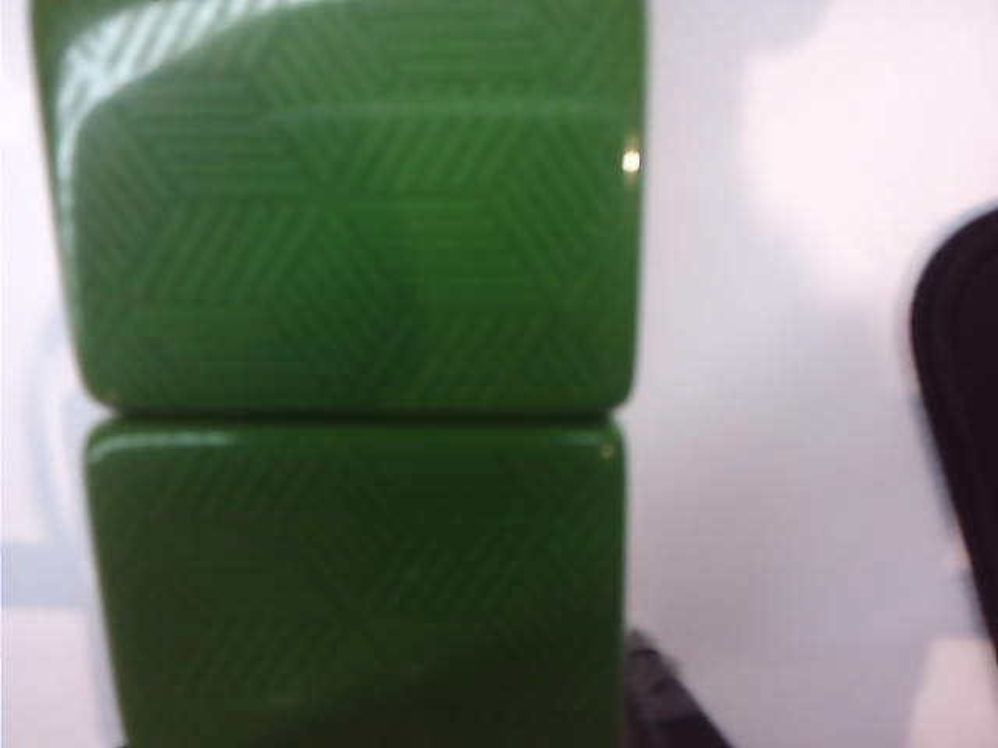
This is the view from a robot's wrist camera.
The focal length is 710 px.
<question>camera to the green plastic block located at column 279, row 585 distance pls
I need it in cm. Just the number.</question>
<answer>5.7</answer>
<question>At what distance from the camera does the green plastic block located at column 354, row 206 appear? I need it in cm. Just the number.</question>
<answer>5.0</answer>
